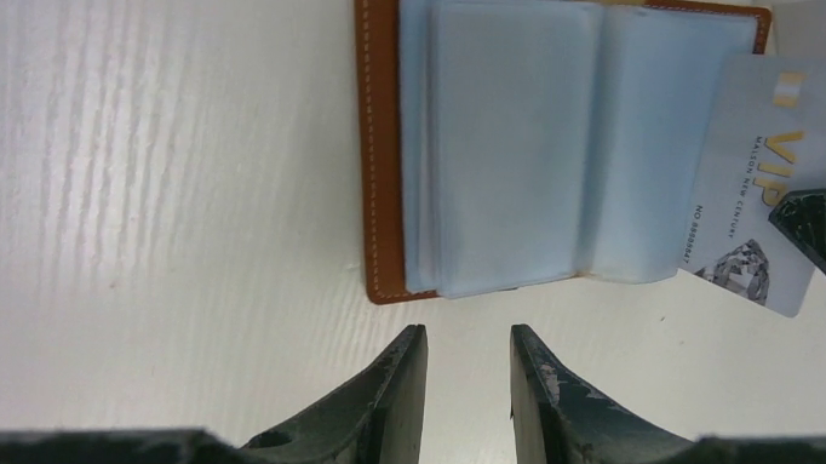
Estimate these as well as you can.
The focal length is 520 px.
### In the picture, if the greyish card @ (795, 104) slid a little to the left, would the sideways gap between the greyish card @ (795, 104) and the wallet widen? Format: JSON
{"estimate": "no"}

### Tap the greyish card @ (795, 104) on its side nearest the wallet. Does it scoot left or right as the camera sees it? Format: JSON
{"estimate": "right"}

